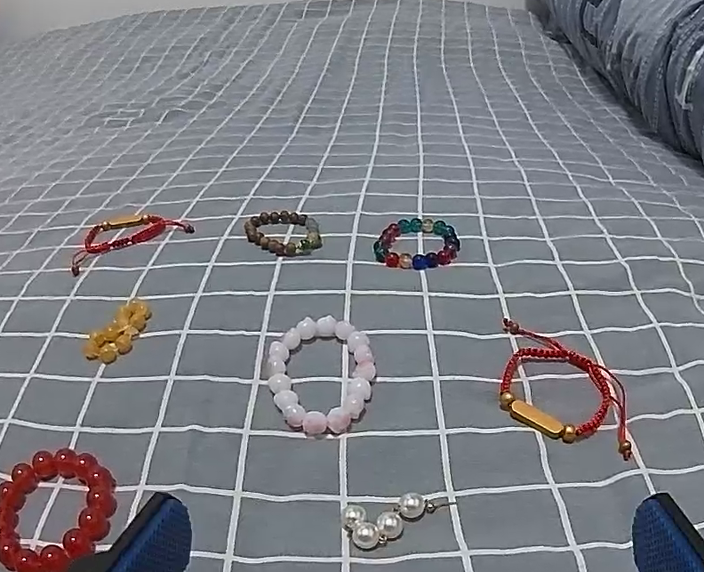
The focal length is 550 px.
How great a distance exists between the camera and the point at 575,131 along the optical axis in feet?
2.139

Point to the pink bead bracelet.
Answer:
(321,375)

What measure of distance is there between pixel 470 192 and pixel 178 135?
374mm

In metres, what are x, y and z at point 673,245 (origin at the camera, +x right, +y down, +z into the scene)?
(0.255, -0.039, 0.386)

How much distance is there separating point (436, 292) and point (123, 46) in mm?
1008

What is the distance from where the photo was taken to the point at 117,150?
2.003 feet

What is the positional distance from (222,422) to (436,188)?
0.302 metres

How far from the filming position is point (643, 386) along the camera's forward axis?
0.904ft

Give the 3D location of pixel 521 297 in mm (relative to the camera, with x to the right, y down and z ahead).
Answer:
(109, 6, 344)

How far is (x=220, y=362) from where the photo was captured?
304mm

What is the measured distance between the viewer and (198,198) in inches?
18.85

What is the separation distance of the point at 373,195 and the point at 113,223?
225 mm

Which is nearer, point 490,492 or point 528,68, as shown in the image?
point 490,492

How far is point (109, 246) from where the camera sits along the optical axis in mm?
404

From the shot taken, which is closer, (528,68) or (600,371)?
(600,371)

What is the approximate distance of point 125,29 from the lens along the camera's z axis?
1086mm

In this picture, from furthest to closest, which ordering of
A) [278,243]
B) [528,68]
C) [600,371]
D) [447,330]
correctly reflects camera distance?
[528,68] > [278,243] > [447,330] > [600,371]

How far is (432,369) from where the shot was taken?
0.296 m
